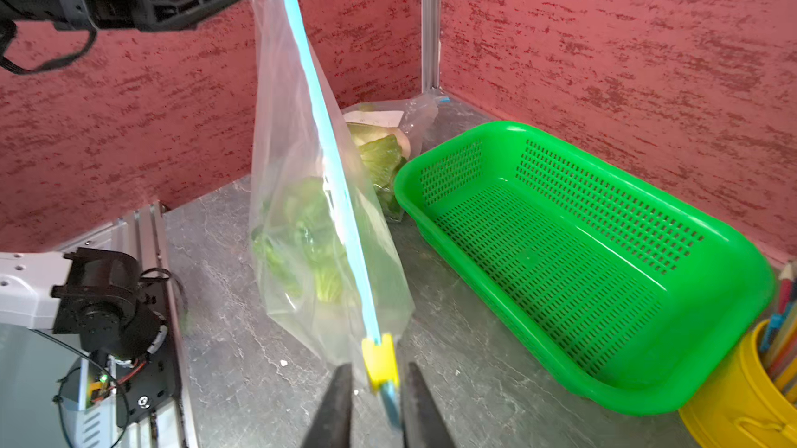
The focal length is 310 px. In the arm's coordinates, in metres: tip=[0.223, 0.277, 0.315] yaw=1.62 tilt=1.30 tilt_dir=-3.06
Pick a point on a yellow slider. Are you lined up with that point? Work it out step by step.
Yellow slider: at (379, 357)
Spot straight below the gripper: (373, 384)
Offset right in the image ≈ 0.002 m
Offset up in the image ≈ 0.005 m
Image right, in the arm's axes = (cos(yaw), sin(yaw)) = (cos(1.62), sin(1.62)) = (-0.049, 0.999)
Image up, in the arm's axes = (-sin(yaw), cos(yaw)) = (-0.999, -0.049)
Move = offset right * image right + offset up * image up = 0.002 * (-0.049, 0.999) + 0.005 * (-0.999, -0.049) = (-0.005, 0.002) m
Target = tip + move = (0.223, 0.277) + (-0.005, 0.002) = (0.218, 0.279) m
Length of the move = sqrt((-0.005)^2 + 0.002^2) = 0.005 m
Lined up (within 0.02 m)? 0.005 < 0.02, so yes
